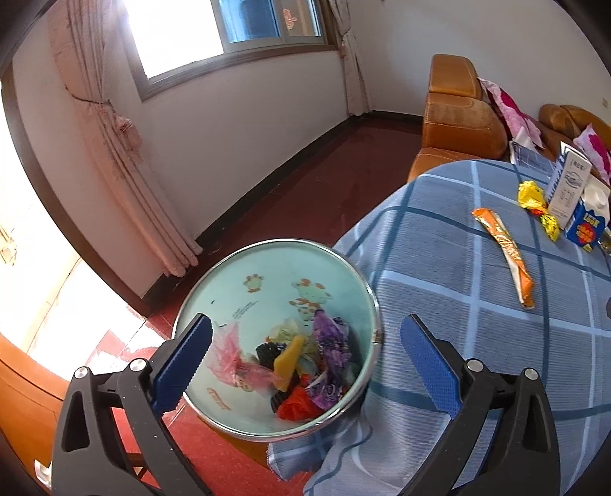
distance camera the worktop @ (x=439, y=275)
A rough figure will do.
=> 0.21m.
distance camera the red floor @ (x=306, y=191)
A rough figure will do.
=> 1.50m.
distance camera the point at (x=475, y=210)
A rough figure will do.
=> 0.25m.
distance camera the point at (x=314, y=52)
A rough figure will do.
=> 1.39m.
